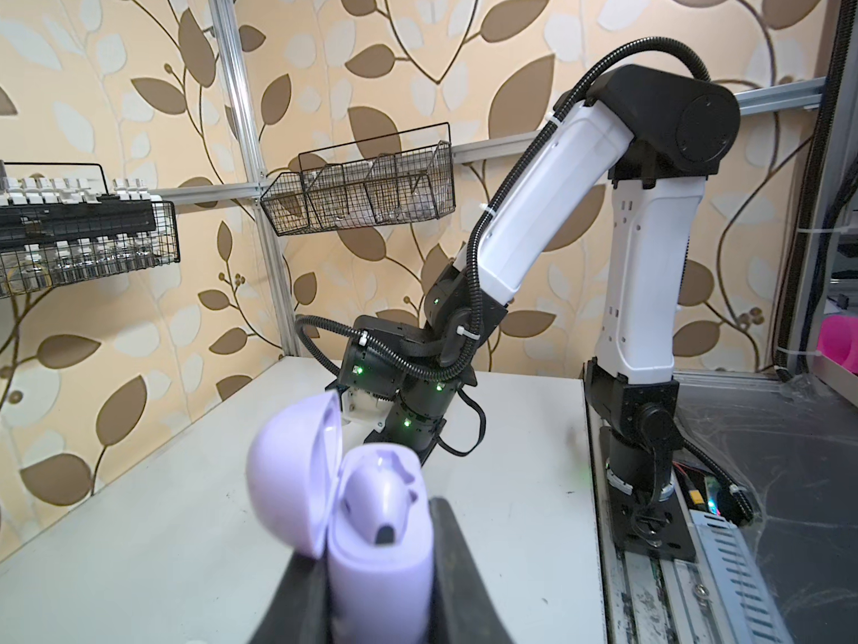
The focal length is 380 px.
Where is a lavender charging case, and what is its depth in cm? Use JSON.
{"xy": [347, 509], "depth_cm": 7.7}
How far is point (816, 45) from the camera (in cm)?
50.1
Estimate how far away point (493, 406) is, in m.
0.66
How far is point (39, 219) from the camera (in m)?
0.42
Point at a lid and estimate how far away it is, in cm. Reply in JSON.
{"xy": [295, 453], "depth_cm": 7.5}
